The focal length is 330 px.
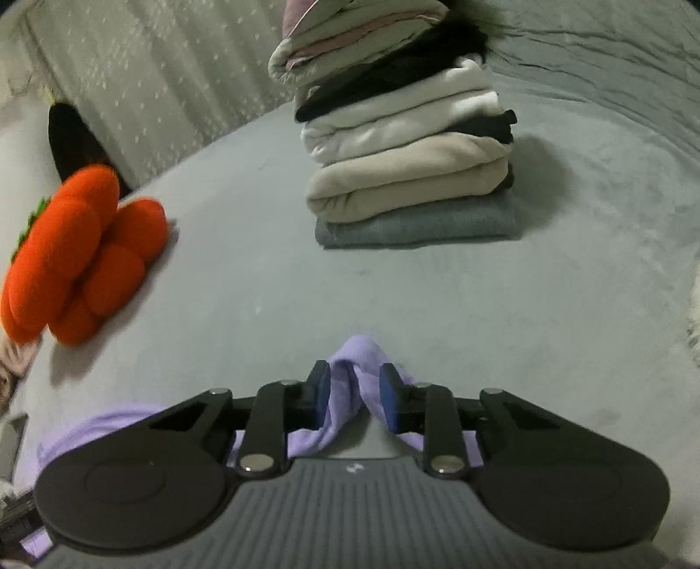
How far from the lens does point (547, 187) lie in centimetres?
27.5

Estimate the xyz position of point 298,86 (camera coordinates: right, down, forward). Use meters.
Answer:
(-0.141, -0.532, 0.722)

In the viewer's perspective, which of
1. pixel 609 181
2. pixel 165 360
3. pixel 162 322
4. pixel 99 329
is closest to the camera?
pixel 609 181

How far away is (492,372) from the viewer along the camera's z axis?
0.19 m

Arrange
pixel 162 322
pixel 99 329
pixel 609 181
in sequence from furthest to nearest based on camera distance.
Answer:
pixel 99 329 > pixel 162 322 > pixel 609 181

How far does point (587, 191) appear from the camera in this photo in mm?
248

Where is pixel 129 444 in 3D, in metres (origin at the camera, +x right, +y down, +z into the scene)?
(-0.049, 0.034, 0.053)

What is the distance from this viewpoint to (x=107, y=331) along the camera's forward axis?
0.43m

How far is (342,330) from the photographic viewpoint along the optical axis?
0.26 m

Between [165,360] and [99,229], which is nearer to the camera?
[165,360]

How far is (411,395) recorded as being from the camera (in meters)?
0.09

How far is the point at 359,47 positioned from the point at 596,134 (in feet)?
2.06

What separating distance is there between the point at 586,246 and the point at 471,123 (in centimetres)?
13.5

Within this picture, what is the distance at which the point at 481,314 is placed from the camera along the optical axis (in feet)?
0.71

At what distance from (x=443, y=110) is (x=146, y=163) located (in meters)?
2.60

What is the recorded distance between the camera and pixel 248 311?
317 millimetres

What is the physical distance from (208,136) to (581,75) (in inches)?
91.20

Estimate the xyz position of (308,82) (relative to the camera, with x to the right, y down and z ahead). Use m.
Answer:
(-0.115, -0.539, 0.716)

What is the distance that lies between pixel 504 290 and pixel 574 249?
7.5 centimetres

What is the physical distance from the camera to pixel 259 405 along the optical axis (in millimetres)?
81

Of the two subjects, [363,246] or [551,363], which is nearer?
[551,363]

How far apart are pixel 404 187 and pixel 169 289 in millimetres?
360

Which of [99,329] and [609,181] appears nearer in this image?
[609,181]
